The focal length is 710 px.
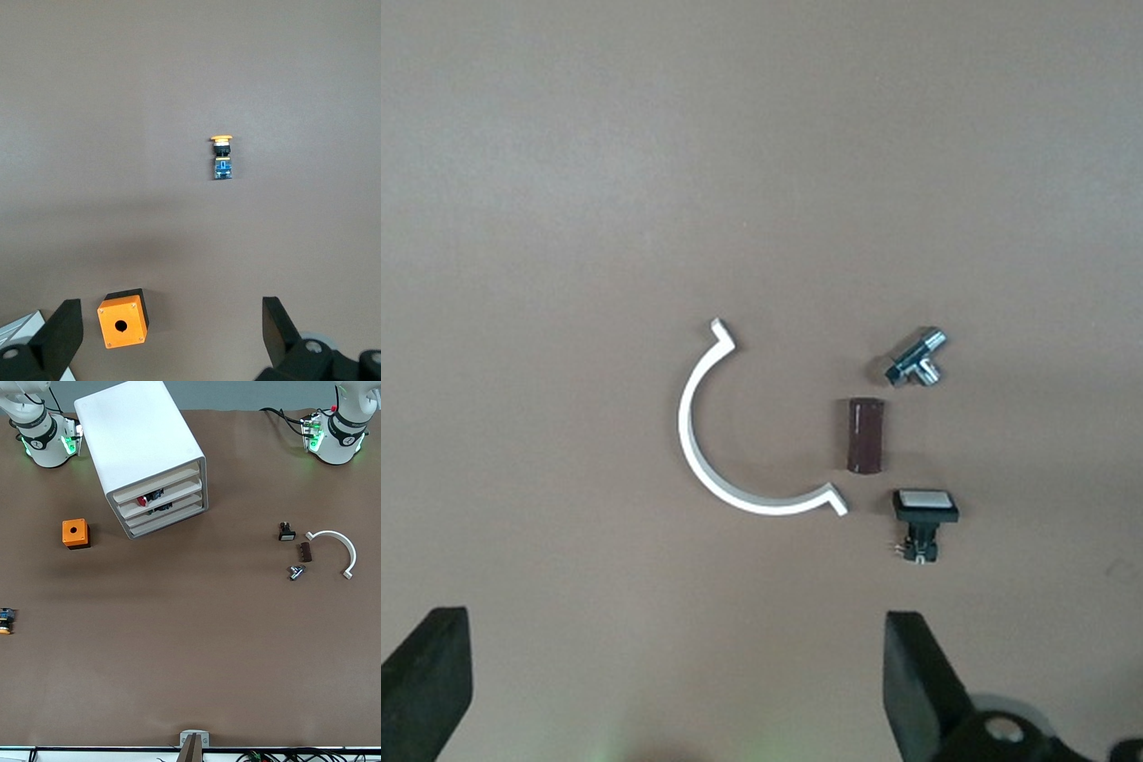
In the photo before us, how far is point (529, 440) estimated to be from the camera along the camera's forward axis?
626 millimetres

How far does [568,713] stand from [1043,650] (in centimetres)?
45.5

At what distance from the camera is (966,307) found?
0.598m

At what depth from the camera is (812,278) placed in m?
0.596

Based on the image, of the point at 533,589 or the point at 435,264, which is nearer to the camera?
the point at 435,264

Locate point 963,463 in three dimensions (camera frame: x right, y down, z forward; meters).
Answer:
(0.175, 0.072, 0.622)

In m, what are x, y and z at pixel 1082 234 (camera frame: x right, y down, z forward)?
(0.260, -0.119, 0.586)

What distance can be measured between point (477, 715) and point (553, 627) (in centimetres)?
13.1

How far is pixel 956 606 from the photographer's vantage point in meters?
0.646

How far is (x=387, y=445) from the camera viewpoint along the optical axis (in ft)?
2.066

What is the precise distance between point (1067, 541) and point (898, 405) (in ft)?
0.638

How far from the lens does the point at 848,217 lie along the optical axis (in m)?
0.586

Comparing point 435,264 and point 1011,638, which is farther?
point 1011,638

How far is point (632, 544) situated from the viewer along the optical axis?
0.642 metres

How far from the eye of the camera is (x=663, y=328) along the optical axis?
606 mm

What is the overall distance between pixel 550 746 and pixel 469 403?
0.354 m

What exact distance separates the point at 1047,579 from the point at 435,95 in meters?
0.676

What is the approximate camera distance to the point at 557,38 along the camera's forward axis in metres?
0.564

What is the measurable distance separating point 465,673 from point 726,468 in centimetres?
48.0

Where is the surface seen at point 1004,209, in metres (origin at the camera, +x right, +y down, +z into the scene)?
(0.196, -0.139, 0.583)

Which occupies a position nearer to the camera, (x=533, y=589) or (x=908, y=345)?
(x=908, y=345)
